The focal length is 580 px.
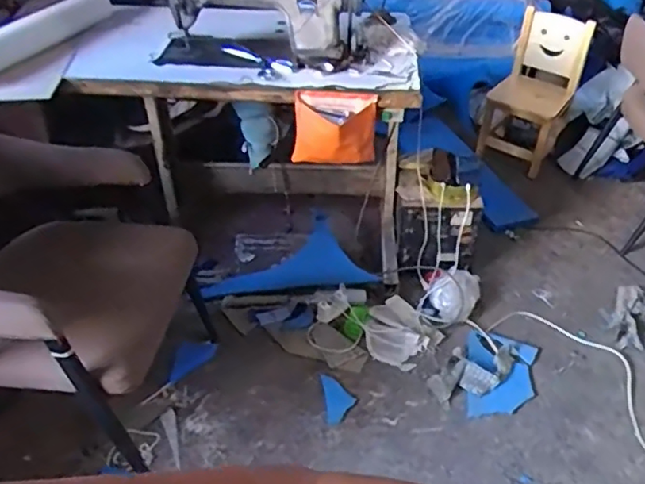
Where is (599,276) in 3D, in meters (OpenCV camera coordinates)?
(1.013, 0.127, 2.063)

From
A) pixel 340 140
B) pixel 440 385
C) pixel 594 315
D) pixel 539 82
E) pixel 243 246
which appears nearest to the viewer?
pixel 340 140

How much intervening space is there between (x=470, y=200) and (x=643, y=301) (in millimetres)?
750

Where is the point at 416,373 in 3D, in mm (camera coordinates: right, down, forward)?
(285, 398, 1746)

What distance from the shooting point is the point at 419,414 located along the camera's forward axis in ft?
5.418

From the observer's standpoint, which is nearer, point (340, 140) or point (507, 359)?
point (340, 140)

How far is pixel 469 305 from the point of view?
1.917 m

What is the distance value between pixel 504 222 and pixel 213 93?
3.956 feet

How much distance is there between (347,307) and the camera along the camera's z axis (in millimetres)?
1931

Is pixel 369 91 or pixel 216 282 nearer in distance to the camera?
pixel 369 91

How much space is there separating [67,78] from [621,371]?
5.802ft

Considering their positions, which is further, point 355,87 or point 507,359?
point 507,359

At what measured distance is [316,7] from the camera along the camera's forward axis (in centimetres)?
144.3

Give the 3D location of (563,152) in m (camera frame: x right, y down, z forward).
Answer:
(1.143, -0.423, 2.674)

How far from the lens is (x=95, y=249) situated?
4.447 ft

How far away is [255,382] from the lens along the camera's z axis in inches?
68.08

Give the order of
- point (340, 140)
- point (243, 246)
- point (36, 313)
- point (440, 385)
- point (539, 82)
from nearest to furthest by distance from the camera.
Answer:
point (36, 313), point (340, 140), point (440, 385), point (243, 246), point (539, 82)

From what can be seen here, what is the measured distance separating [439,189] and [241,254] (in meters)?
0.757

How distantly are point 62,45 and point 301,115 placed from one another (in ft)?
2.308

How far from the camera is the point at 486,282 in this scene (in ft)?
7.281

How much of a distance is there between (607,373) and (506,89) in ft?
4.632

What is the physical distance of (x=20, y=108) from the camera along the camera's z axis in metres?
1.414

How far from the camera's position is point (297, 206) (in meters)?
2.273
